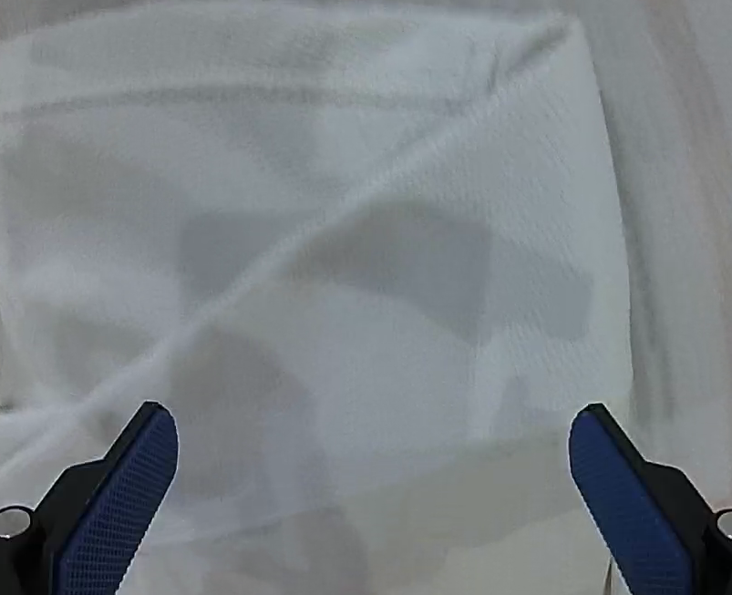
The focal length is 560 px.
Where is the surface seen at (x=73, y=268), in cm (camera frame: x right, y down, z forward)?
(-10.9, -0.9, 18.9)

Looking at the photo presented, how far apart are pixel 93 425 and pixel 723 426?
0.839 ft

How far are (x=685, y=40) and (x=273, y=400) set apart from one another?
180 millimetres

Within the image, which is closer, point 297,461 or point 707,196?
point 707,196

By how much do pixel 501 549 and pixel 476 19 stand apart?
18.7 cm

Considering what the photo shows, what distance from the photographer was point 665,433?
7.07 inches

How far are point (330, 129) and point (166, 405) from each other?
0.410 feet

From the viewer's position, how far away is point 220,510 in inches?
8.99

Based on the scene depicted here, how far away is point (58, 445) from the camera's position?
0.767 ft

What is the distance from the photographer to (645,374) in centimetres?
17.3

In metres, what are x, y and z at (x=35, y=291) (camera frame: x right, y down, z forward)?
(-0.131, -0.001, 0.195)

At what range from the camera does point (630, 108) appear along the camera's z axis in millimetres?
141

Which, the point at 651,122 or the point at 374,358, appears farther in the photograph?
the point at 374,358

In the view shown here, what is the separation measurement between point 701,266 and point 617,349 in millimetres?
38

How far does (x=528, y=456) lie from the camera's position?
0.586 feet

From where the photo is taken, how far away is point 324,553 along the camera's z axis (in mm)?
225

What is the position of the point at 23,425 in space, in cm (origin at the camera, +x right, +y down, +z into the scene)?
(-16.7, 6.5, 23.3)

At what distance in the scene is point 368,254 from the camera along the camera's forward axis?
16.9 cm

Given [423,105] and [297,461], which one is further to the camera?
[297,461]

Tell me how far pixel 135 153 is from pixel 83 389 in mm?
107

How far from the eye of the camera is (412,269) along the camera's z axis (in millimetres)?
169
